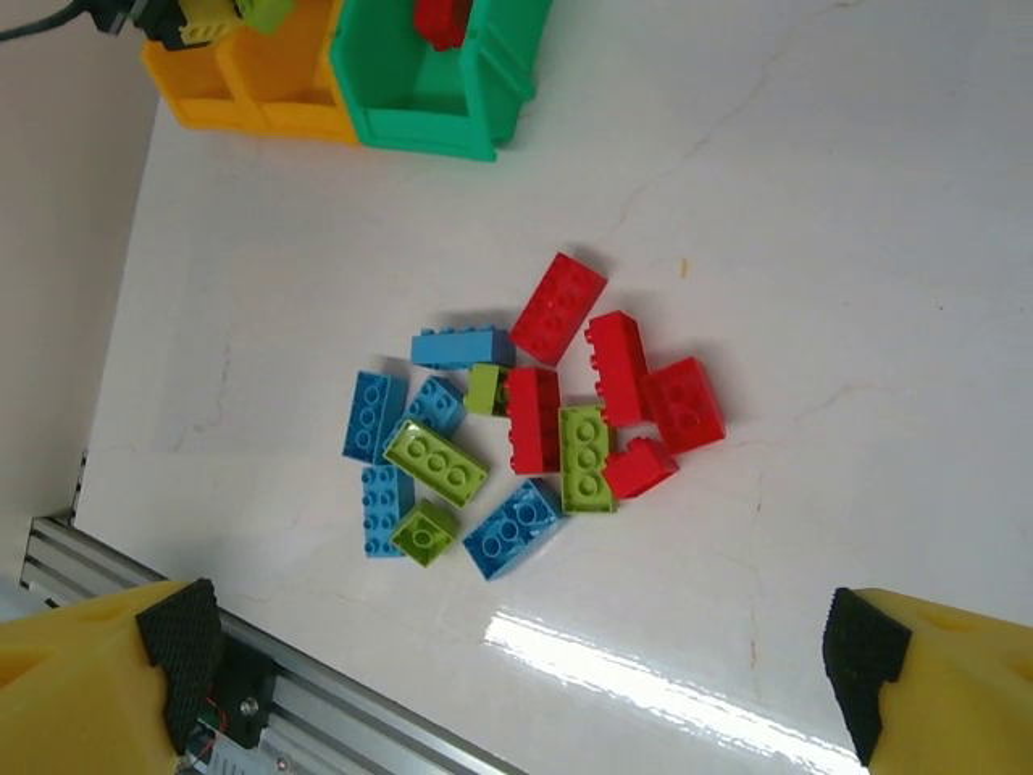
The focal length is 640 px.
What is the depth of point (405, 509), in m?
0.440
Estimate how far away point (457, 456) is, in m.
0.412
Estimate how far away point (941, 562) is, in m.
0.297
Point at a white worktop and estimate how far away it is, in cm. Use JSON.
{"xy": [840, 242], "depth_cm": 33.3}
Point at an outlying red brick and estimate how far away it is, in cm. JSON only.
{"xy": [559, 307], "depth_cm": 39.0}
